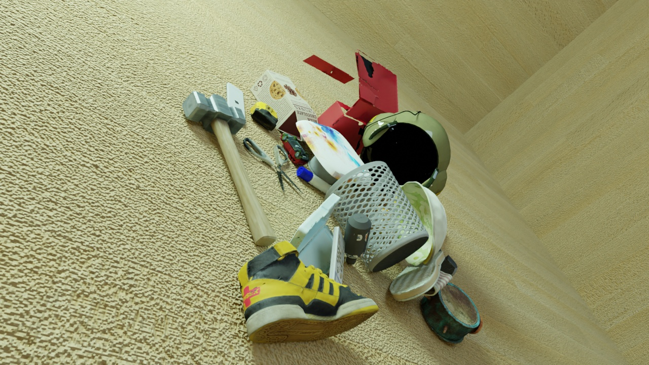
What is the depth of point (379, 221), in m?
1.081
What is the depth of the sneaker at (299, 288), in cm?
67.9
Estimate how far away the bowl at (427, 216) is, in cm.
104.7
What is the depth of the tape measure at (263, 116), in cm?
108.2
